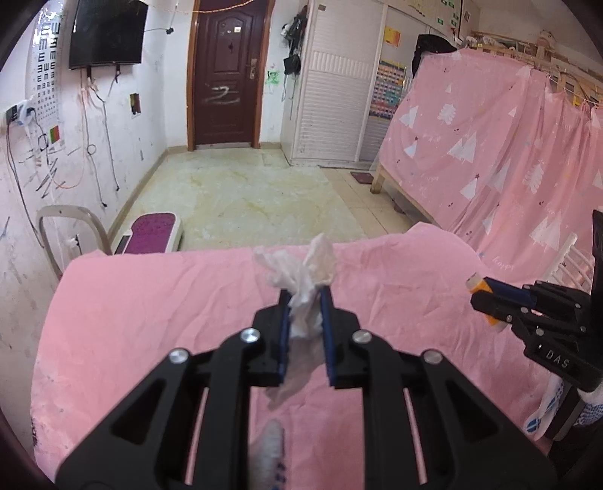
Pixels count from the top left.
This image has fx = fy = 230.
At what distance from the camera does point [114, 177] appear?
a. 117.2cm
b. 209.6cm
a.
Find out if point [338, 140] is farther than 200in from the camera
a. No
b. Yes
a.
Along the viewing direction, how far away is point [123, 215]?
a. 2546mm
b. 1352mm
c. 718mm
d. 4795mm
b.
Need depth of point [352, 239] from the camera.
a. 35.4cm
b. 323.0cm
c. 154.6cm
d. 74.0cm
c.
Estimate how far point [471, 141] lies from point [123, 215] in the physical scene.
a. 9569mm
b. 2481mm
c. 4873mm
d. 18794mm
b.
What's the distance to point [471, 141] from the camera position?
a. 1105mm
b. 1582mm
a.
